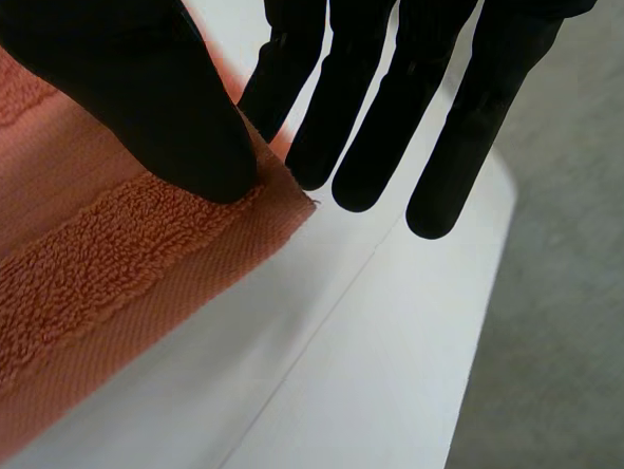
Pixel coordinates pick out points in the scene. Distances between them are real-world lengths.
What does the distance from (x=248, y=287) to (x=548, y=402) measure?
81.3 centimetres

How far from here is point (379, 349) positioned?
28.7 centimetres

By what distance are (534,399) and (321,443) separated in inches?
30.36

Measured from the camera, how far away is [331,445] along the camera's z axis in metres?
0.232

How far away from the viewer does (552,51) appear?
0.520m

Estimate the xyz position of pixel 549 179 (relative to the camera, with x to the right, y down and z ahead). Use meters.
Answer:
(0.342, -0.080, 0.600)

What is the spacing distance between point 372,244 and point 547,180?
41.0cm

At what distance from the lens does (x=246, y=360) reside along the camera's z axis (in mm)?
221

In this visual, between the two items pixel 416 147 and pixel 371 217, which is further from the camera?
pixel 416 147

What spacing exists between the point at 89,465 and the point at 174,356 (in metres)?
0.054

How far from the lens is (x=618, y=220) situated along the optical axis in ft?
1.910

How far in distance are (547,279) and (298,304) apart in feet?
1.899

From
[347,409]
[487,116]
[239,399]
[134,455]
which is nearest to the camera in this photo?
[487,116]

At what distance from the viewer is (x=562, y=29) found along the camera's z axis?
50.4 centimetres

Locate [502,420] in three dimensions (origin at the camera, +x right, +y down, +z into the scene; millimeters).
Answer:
(409, 401, 908)

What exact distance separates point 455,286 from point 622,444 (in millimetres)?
669

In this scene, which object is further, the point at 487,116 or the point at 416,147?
the point at 416,147

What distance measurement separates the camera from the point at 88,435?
16.4cm

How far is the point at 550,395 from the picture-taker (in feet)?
2.640

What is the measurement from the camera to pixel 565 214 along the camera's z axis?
2.018 feet

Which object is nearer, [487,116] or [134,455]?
[487,116]

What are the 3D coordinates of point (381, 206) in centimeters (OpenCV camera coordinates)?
(6.0, -2.4, 36.1)

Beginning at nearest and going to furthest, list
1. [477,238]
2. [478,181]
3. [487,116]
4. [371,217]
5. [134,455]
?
[487,116] → [134,455] → [371,217] → [477,238] → [478,181]
